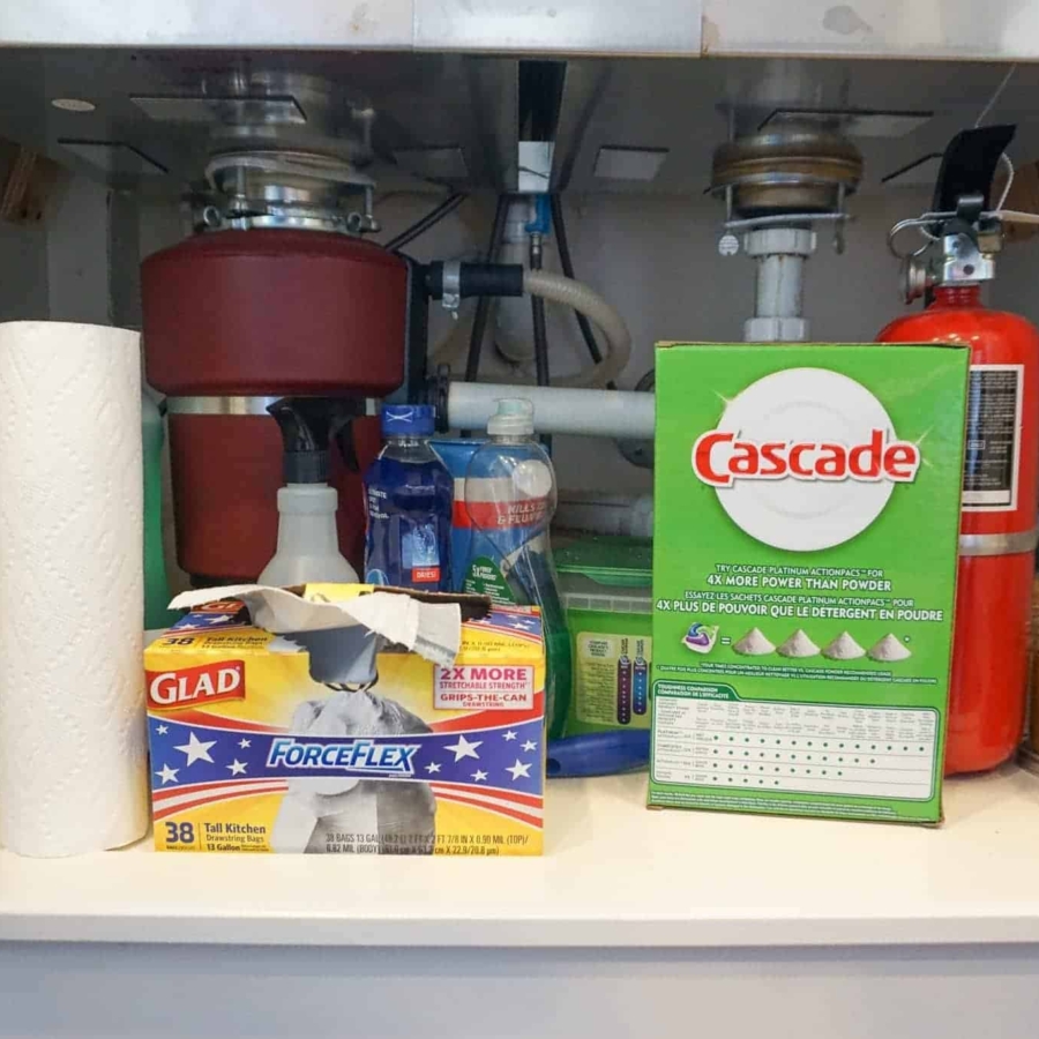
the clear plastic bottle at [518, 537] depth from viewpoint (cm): 103.9
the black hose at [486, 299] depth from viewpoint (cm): 135.8
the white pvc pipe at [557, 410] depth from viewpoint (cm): 115.6
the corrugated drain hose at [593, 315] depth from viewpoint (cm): 126.6
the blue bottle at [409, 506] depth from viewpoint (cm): 106.5
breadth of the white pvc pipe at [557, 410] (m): 0.034
